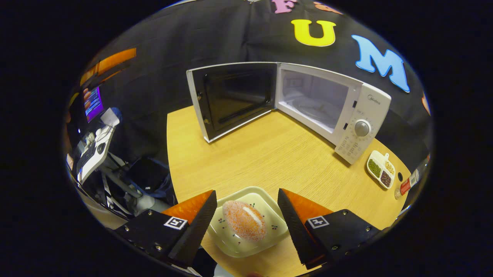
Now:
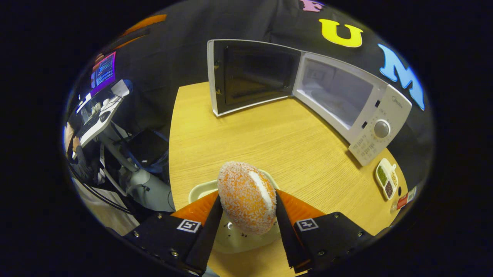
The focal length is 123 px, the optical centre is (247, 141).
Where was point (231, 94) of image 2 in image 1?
[217, 119]
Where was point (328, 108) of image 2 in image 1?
[310, 115]
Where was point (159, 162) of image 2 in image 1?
[162, 187]
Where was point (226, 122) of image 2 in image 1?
[217, 146]
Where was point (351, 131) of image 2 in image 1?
[334, 134]
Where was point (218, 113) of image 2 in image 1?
[209, 139]
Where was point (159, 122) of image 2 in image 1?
[153, 148]
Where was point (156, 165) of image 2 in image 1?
[159, 190]
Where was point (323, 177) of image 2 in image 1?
[314, 183]
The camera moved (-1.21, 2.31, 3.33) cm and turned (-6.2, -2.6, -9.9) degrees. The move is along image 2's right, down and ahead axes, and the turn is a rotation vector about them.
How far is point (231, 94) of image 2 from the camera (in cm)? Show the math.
Same point in image 1: (217, 119)
Lens distortion: too large to triangulate
Estimated depth ~ 30.8 cm
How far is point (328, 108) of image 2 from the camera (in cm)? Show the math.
Same point in image 1: (310, 115)
Lens distortion: too large to triangulate
Estimated depth ~ 35.1 cm
